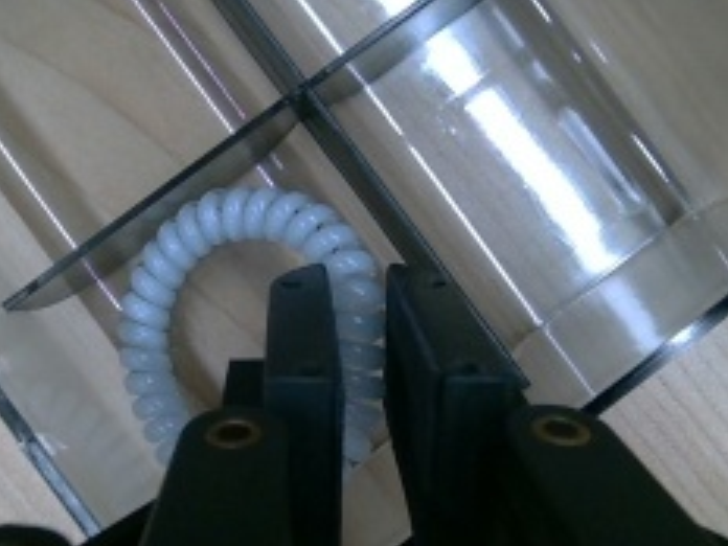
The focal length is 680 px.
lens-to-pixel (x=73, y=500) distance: 5.0 inches
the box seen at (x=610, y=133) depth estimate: 5.6 inches
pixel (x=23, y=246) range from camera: 5.0 inches
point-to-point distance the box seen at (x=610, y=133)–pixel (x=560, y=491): 3.8 inches
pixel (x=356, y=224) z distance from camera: 5.3 inches
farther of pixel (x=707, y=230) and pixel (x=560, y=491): Pixel (x=707, y=230)
